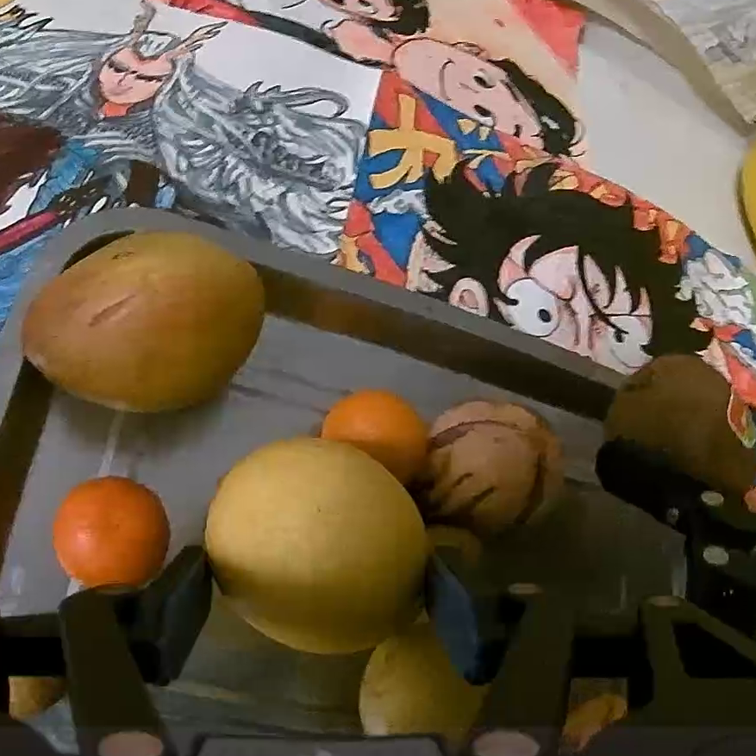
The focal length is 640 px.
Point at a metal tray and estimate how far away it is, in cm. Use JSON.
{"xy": [338, 333], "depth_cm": 23.7}
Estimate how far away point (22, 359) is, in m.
0.18
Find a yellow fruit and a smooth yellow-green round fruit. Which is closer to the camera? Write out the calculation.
Yellow fruit: at (151, 321), depth ≈ 16.7 cm
Smooth yellow-green round fruit: at (314, 539), depth ≈ 13.7 cm
Comparison: 13.7 < 16.7
Answer: smooth yellow-green round fruit
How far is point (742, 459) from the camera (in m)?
0.18
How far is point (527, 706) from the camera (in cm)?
6.7
